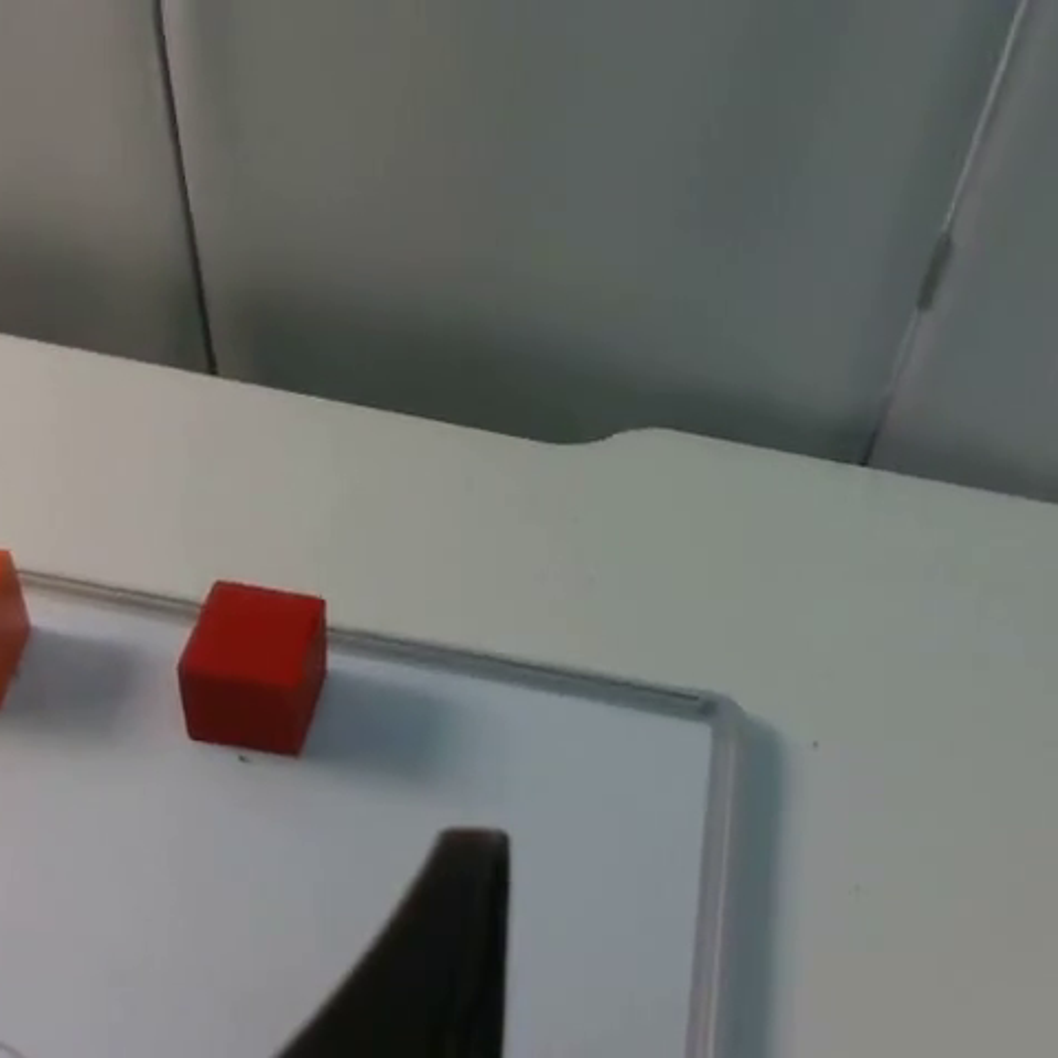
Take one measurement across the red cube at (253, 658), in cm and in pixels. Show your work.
True size ≈ 6.8 cm
Edges: (238, 745), (266, 589)
Size in pixels = √((266 - 238)² + (745 - 589)²) = 158 px
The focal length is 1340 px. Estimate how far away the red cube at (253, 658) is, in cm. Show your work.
Depth = focal length × true size / size in pixels = 1340 × 6.8 / 158 = 57.7 cm
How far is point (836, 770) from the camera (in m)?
0.605
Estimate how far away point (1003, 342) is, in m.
0.701
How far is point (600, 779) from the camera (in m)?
0.586
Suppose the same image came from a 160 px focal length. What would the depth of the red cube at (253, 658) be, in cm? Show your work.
Depth = focal length × true size / size in pixels = 160 × 6.8 / 158 = 6.9 cm
